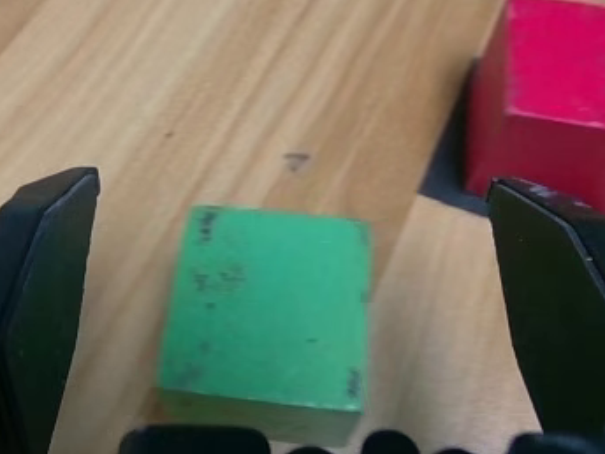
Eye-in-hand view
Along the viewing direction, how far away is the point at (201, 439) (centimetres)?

6.5

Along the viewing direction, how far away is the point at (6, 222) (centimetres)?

9.0

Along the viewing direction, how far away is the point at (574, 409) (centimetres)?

9.7

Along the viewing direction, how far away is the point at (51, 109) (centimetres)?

20.7

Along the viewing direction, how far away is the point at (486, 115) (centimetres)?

18.6

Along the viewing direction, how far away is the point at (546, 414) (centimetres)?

10.4

